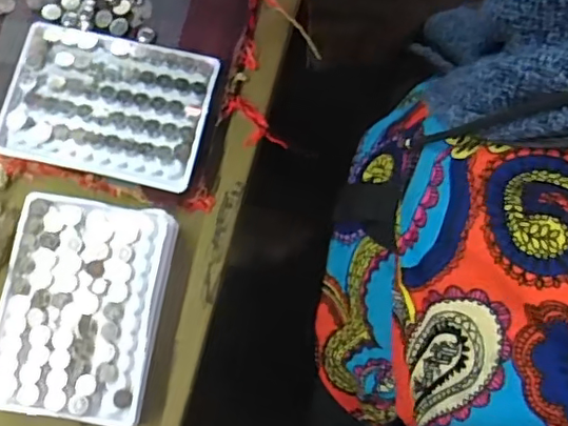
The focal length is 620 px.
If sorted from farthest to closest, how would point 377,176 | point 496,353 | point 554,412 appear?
point 377,176, point 496,353, point 554,412

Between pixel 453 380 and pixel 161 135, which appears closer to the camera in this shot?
pixel 453 380

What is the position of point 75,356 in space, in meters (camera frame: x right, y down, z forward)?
(-0.123, 0.084, 0.368)

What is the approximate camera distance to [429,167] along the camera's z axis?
0.35m

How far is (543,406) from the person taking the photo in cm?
29.0

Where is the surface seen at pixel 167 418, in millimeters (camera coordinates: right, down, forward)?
(-72, 126, 386)

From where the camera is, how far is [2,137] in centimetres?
39.6

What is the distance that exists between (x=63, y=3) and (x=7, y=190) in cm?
13.3

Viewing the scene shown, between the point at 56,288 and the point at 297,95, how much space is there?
0.36 m

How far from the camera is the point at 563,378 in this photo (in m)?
0.28

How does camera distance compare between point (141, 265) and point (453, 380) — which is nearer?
point (453, 380)

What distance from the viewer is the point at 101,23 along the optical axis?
0.42m

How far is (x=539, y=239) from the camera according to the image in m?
0.29

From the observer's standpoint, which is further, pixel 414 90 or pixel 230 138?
pixel 414 90

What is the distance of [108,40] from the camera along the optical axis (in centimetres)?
41.2

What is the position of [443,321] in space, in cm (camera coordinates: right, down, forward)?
(8.7, 5.9, 34.2)

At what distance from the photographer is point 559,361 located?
0.29 metres

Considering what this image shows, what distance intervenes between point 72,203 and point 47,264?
0.04 m

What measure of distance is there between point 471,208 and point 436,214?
0.03 m

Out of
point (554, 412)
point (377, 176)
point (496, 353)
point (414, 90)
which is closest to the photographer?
point (554, 412)

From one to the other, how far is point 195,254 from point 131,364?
8.0cm

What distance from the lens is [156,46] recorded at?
16.13 inches

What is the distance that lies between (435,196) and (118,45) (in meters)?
0.23
